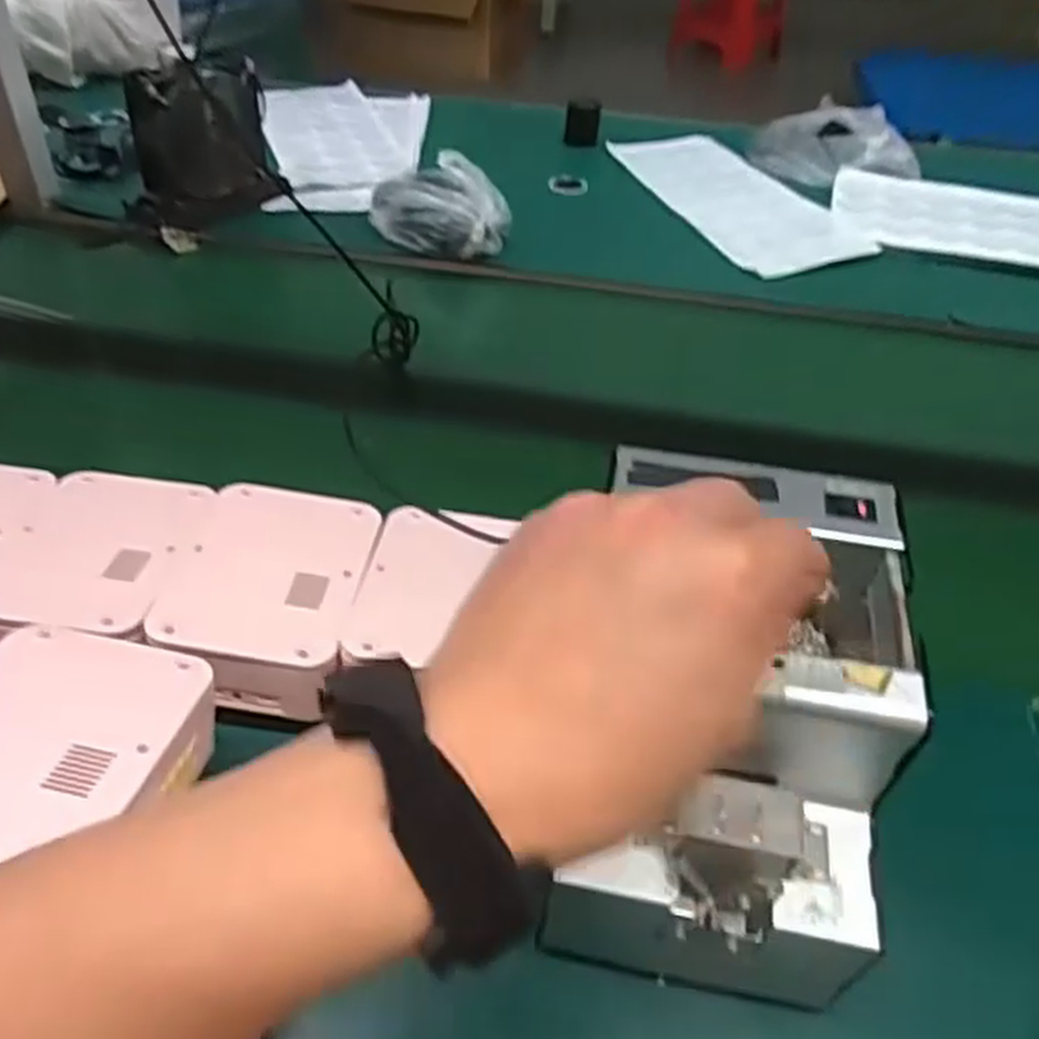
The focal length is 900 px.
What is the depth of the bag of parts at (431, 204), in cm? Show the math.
Endpoints: (368, 212), (511, 212)
Real span: about 13.4 cm
Apparent span = 511 - 368 = 143 px
Depth = focal length * real span / apparent span = 900 * 13.4 / 143 = 84.3 cm
